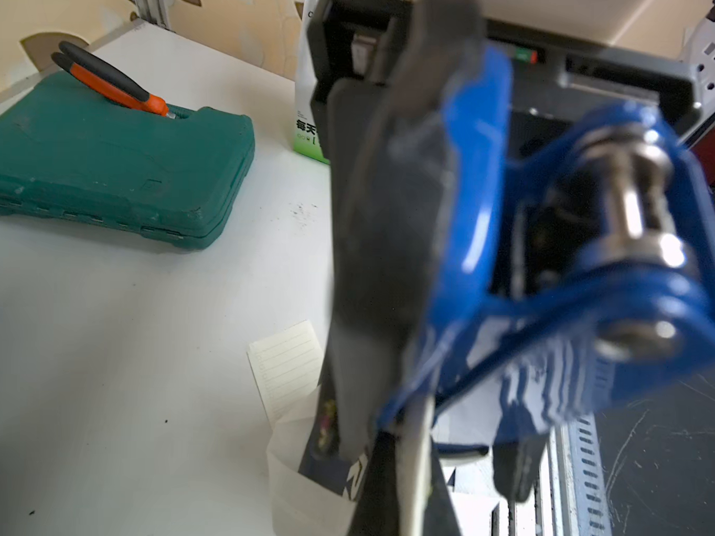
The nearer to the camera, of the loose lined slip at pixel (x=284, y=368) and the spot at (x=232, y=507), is the spot at (x=232, y=507).
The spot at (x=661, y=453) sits three hundred ninety-one millimetres from the camera.
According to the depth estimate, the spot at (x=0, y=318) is three hundred seventy-one millimetres from the camera.
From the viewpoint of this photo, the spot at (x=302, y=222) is four hundred ninety-one millimetres away.
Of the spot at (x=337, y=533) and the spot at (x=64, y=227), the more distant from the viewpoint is the spot at (x=64, y=227).
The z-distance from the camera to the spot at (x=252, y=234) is four hundred sixty-seven millimetres.
